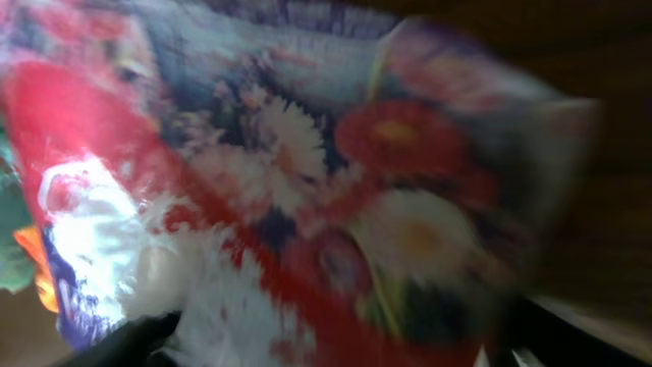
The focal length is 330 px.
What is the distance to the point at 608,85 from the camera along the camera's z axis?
0.073 meters

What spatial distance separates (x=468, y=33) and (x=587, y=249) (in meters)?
0.062

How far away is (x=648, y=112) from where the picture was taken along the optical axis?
7.1 cm

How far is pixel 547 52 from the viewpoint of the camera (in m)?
0.076

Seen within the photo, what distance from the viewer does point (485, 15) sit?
7.9cm

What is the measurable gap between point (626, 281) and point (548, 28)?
0.064 m

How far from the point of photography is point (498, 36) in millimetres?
79

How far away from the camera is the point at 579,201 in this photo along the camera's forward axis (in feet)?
0.258

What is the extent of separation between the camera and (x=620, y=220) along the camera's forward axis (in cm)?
7.8

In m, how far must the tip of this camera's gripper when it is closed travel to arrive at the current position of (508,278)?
0.050

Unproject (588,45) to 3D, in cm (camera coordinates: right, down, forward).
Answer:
(5.9, -3.0, 7.2)

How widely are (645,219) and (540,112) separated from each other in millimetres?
35

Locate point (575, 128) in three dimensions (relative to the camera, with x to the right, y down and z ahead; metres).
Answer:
(0.057, -0.012, 0.074)

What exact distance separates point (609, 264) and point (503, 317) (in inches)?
1.23

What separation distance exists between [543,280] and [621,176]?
0.032 metres

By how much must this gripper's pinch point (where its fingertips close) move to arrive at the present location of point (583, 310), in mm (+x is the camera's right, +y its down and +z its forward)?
(69, -1, -9)

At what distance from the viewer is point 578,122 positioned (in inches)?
2.93

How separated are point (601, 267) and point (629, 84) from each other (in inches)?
1.73

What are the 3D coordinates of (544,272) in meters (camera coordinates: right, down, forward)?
(0.058, 0.024, 0.086)

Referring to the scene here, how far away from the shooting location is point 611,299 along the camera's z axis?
8.3 cm
